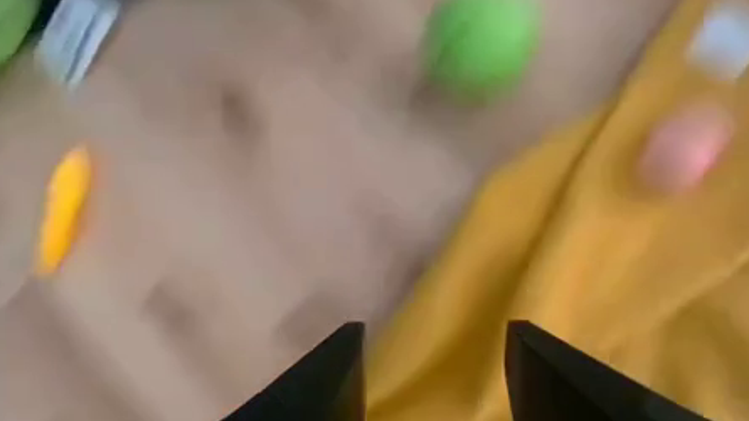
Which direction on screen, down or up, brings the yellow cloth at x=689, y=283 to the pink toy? up
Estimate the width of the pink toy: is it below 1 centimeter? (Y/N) N
